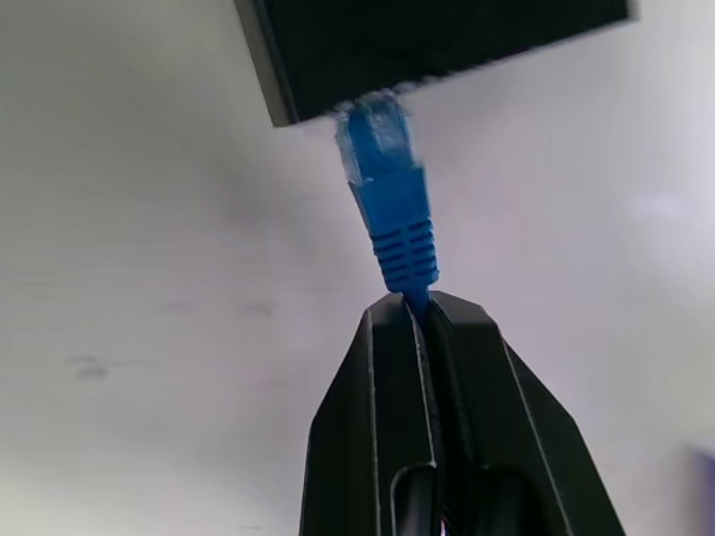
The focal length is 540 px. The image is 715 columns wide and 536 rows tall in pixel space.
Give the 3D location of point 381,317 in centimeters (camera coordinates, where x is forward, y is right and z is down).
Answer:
(8.3, 0.4, 0.8)

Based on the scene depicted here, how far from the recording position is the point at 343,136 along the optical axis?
81 millimetres

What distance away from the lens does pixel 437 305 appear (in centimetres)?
8.7

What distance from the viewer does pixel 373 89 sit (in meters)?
0.075

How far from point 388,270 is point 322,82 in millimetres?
31

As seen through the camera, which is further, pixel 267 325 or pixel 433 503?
pixel 267 325

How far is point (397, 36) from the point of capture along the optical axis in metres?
0.072

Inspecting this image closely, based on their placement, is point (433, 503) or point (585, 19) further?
point (585, 19)

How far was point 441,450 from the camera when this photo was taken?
0.065 metres

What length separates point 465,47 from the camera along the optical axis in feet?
0.244

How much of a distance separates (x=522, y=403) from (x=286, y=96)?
5.0 cm

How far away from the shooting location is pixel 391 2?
0.230 feet

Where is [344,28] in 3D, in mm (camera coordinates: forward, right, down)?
(70, -2, -31)

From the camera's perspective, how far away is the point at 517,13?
0.075 metres

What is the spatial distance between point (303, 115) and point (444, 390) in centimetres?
4.1

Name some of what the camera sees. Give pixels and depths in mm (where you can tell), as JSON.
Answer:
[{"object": "blue Ethernet cable", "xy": [393, 210]}, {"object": "small black box", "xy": [433, 17], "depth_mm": 72}]

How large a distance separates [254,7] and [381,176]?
2.9 cm
